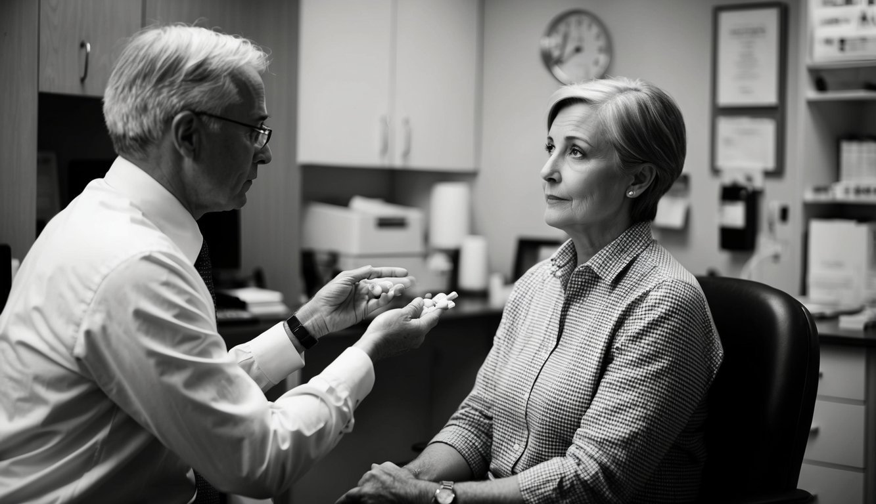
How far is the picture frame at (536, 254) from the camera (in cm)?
391.0
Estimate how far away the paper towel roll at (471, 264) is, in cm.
388.7
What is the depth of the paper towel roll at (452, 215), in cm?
391.8
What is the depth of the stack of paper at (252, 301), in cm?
293.0
